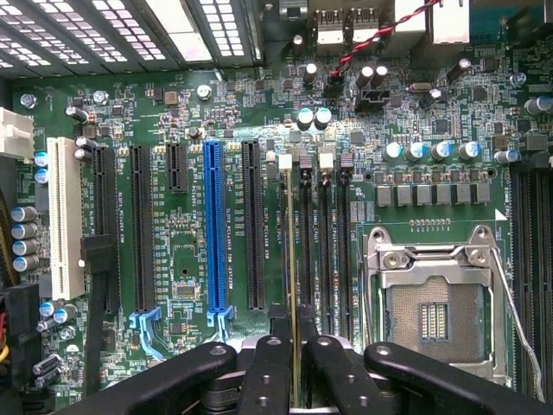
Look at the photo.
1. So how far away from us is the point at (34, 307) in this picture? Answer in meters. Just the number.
0.186
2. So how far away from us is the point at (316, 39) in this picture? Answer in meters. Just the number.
0.174
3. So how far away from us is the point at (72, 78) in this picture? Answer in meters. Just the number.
0.191
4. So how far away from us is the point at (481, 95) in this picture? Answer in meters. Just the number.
0.184
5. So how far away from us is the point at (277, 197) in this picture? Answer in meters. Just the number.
0.187
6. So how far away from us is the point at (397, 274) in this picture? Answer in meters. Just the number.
0.180
